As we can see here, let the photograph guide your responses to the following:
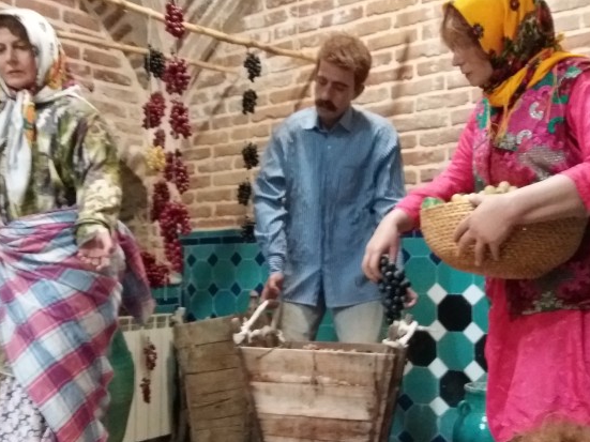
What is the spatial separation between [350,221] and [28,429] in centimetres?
130

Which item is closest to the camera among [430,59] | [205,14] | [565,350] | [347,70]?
[565,350]

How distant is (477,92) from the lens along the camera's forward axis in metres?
2.99

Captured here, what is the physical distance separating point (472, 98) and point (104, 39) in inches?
65.0

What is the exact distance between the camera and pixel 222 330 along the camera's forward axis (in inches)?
131

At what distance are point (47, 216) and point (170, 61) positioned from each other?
46.6 inches

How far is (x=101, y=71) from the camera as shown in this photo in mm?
3728

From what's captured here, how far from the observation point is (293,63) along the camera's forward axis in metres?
3.62

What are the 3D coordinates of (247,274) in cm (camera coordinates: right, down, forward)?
(-23, 26, 371)

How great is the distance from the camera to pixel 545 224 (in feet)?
4.49

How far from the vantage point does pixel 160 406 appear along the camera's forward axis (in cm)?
353

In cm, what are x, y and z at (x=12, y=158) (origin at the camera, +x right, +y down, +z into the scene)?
(-73, -16, 200)

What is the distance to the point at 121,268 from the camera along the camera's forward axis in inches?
86.4

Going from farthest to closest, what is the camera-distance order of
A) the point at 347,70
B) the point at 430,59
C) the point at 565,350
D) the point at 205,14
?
the point at 205,14 > the point at 430,59 > the point at 347,70 > the point at 565,350

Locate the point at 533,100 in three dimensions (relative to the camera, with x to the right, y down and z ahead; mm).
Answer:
(457, -230, 1519)

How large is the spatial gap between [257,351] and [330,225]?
646mm

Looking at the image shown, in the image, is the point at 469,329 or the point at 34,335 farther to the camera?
the point at 469,329

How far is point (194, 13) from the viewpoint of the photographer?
12.9 feet

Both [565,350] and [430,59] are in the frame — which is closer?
[565,350]

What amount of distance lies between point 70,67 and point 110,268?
5.90 feet

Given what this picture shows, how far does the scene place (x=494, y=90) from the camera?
1.60 metres

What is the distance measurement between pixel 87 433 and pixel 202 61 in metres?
2.35

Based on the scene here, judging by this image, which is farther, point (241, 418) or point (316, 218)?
point (241, 418)
